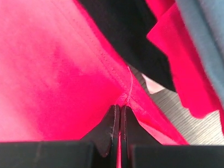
gripper advance to level with the black t-shirt at [107, 5]: 0.050 m
the red t-shirt at [182, 54] left-right offset: right 0.031 m
the black t-shirt at [107, 5] lateral offset: left 0.009 m
